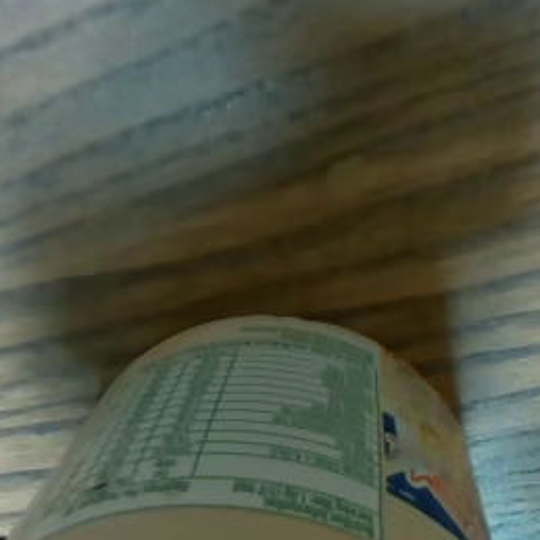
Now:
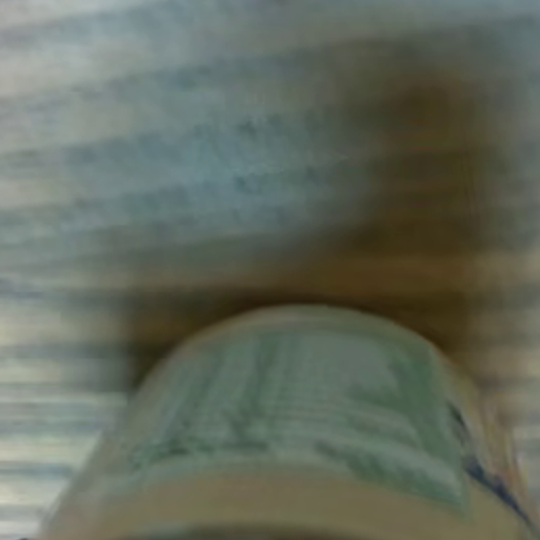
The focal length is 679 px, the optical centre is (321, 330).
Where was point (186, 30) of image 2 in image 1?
out of view
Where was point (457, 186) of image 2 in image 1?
[239, 133]
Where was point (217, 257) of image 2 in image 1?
[38, 254]
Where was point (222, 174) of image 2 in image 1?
[14, 173]
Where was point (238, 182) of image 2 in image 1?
[31, 177]
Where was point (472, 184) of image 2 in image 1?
[253, 127]
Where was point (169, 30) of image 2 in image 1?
out of view
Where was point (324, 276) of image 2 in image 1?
[142, 250]
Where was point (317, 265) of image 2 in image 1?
[133, 242]
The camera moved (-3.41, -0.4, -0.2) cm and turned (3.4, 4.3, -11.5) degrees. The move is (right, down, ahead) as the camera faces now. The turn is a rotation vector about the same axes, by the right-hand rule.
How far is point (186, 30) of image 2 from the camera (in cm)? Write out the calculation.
In image 1: out of view, so can't triangulate
Depth: about 9.5 cm
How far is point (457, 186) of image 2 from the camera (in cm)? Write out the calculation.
In image 1: (239, 133)
Lens distortion: small
With the camera's turn undone = (239, 133) rotated by (-3.4, -4.3, 11.5) degrees = (226, 157)
Disparity in x = 226 - 457 = -231 px
Pixels from centre = 226 - 321 = -95 px
Depth = (focal length * move right - pixels from centre * move ahead) / disparity = (679 * (-3.41) - (-95) * (-0.2)) / (-231) = (-2315.39 - 19) / (-231) = -2334.39 / (-231) = 10.1 cm
